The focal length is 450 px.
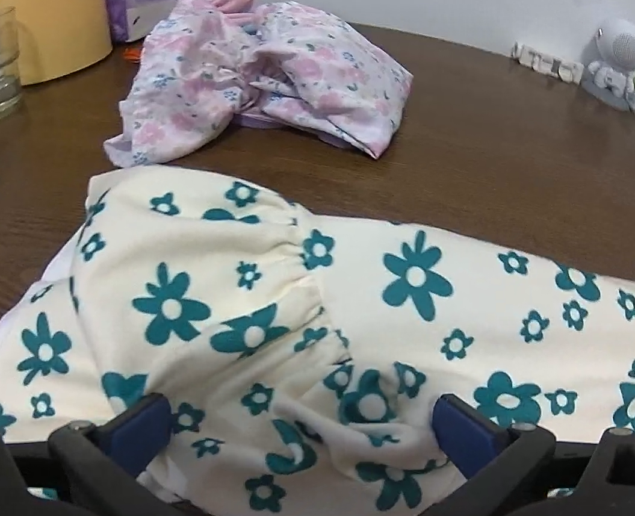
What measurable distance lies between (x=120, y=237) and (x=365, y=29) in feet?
1.795

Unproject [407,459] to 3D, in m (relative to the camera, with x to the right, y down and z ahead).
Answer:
(0.031, 0.068, 0.139)

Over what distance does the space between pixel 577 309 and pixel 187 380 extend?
0.162m

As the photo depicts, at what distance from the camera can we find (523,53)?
0.551 m

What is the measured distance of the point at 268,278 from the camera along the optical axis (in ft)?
0.561

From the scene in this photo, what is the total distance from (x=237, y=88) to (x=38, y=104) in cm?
23.3

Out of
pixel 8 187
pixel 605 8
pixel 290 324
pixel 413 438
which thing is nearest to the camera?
pixel 413 438

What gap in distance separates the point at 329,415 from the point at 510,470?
8.1 cm

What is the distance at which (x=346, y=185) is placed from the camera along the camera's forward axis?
282mm

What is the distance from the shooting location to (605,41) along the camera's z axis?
0.479 metres

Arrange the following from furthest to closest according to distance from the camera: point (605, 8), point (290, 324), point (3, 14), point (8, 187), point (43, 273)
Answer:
point (605, 8), point (3, 14), point (8, 187), point (43, 273), point (290, 324)

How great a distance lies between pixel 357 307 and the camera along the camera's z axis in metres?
0.171

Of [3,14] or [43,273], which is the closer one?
[43,273]

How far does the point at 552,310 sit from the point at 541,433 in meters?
0.098

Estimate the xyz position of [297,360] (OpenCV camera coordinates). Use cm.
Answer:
(-0.7, 3.7, 15.8)

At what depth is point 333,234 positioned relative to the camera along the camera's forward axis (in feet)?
0.604

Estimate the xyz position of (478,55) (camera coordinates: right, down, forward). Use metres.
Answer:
(0.225, -0.286, 0.553)

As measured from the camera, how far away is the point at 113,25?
468 millimetres

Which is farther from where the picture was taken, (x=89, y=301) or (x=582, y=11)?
(x=582, y=11)

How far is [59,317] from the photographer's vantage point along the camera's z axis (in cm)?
16.2

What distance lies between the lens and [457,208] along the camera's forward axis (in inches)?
10.88

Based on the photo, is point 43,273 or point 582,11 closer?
point 43,273

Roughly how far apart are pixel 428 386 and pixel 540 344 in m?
0.053
